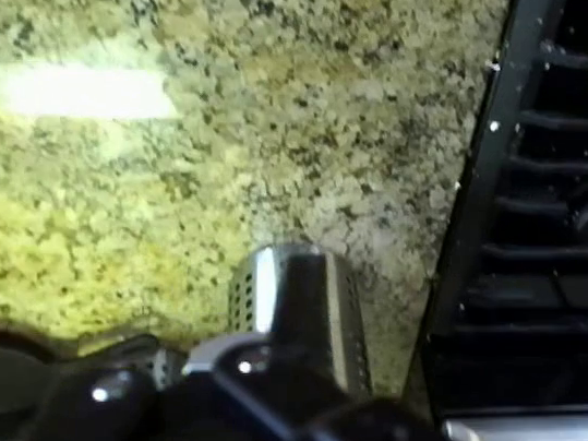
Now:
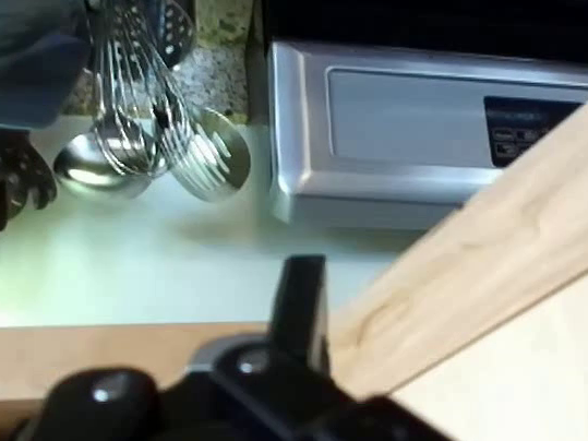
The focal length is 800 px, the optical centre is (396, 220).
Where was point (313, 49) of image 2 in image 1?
[488, 426]
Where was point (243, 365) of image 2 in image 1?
on the gripper
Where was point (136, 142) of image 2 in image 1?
out of view
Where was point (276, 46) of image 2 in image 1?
[448, 425]
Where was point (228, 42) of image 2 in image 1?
hidden
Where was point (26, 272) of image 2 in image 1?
out of view
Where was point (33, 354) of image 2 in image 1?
out of view
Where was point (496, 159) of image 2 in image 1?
out of view
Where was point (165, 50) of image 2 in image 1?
out of view
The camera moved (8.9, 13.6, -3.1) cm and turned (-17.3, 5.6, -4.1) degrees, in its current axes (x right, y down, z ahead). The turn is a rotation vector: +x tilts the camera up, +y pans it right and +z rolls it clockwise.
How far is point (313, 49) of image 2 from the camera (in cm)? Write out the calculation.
Match in image 1: (488, 426)
Lens distortion: small
With the camera's turn undone = (488, 426) rotated by (17.3, -5.6, 4.1) degrees = (401, 183)
Shift in y = 183 − 49 = 134 px
Pixels from centre = 183 − 220 = -37 px
Depth = (focal length × move down − pixels from centre × move ahead) / shift = (800 × 13.6 − (-37) × (-3.1)) / 134 = (10880 − 114.7) / 134 = 10765.3 / 134 = 80.3 cm
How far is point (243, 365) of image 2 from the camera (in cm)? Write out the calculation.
Match in image 1: it moves with the camera, so can't triangulate
Depth ≈ 11.4 cm
